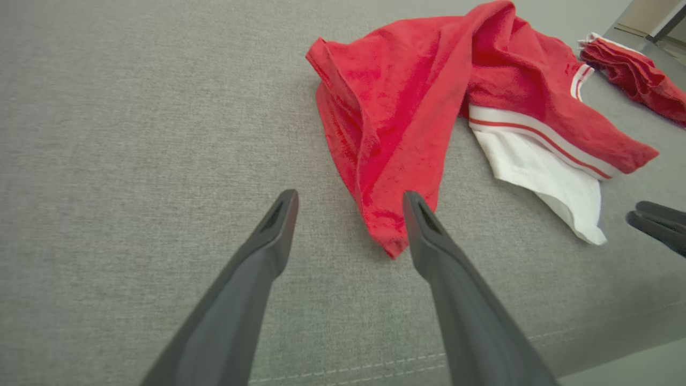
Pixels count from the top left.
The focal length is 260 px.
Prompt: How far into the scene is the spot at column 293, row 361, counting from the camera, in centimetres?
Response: 12.6

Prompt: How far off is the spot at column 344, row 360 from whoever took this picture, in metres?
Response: 0.132

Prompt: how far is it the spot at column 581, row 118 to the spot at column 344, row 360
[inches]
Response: 10.0

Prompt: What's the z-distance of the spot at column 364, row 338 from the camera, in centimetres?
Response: 13.8

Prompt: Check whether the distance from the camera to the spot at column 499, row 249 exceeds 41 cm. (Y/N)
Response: N.

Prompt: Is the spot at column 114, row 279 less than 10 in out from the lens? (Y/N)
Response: Y.

